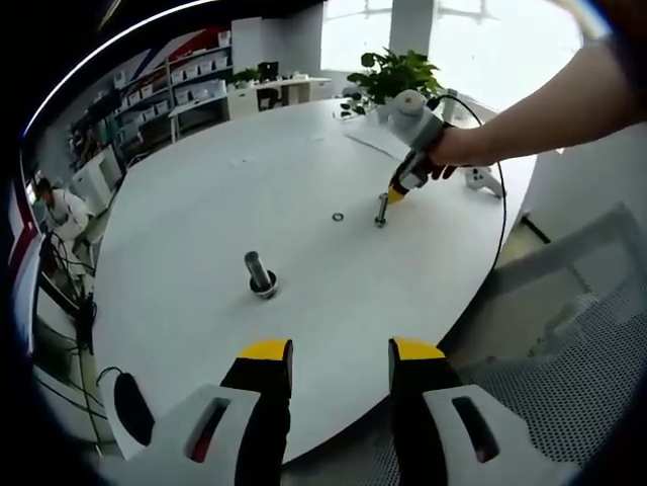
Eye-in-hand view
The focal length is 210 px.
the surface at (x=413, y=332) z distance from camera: 23.7 centimeters
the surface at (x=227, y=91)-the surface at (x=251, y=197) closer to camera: The surface at (x=251, y=197)
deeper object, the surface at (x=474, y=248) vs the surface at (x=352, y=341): The surface at (x=474, y=248)
